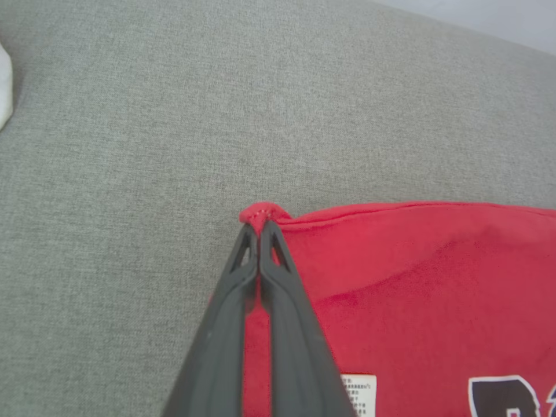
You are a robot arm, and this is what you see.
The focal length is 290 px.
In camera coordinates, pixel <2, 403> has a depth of 4.2 in.
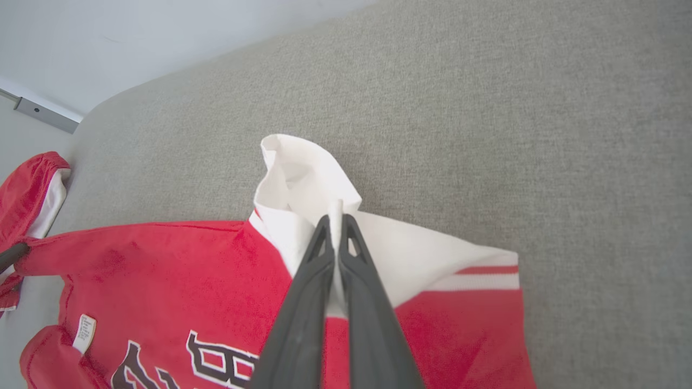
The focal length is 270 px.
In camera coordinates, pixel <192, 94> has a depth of 12.2 in.
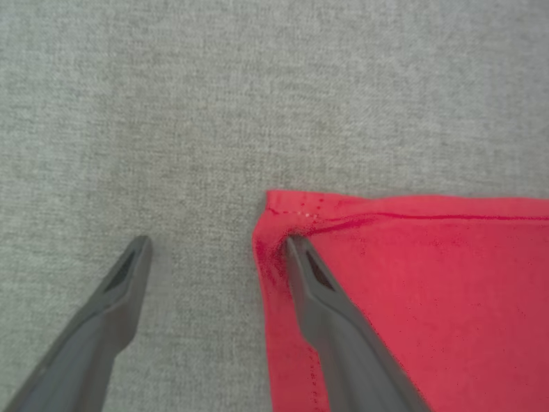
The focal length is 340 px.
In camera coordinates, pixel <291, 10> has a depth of 4.4 in.
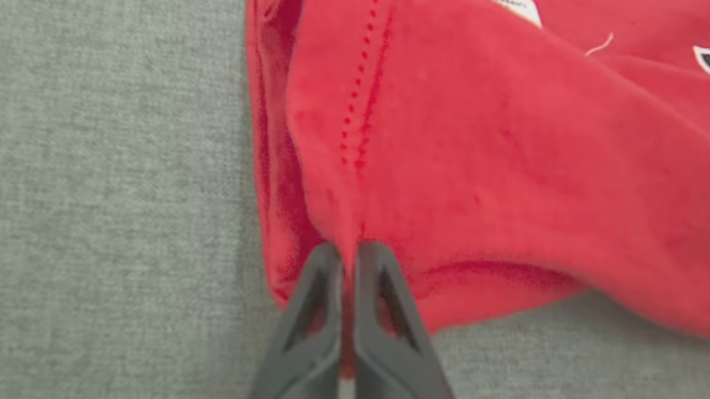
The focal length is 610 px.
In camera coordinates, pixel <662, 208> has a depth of 5.4 in.
